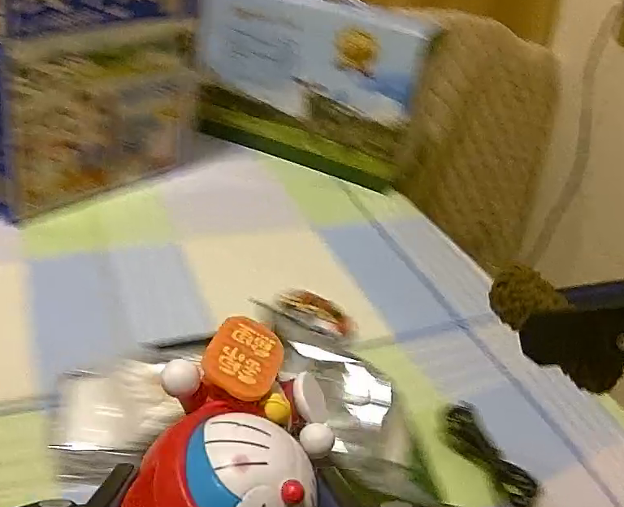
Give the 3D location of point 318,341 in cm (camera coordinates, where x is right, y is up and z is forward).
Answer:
(0.5, -6.0, 41.2)

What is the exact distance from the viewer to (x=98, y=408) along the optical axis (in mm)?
345

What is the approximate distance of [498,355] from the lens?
52.0cm

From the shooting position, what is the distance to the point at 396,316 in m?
0.539

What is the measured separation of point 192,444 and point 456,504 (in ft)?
1.002

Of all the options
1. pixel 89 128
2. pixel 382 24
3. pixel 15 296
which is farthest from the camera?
pixel 382 24

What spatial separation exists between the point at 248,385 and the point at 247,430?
19 mm

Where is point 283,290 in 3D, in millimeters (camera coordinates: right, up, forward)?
(-26, -32, 538)

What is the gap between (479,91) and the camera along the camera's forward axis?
0.954 m

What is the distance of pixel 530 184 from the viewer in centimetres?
110.8

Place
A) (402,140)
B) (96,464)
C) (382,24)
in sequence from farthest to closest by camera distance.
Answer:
(402,140) → (382,24) → (96,464)

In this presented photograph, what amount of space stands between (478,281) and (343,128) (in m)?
0.242

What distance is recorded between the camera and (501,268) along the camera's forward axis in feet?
3.830

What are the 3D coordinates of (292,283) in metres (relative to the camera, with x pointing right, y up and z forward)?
(-0.018, -0.026, 0.547)

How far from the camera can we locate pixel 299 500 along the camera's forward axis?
0.388 ft

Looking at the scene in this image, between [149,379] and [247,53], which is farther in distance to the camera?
[247,53]

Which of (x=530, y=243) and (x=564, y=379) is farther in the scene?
(x=530, y=243)

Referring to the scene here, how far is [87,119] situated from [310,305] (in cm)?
27.9

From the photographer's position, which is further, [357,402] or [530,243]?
[530,243]

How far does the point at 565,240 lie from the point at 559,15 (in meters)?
0.423

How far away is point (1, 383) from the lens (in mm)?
380

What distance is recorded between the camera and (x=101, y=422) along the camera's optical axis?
0.337m

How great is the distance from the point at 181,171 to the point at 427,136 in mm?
422
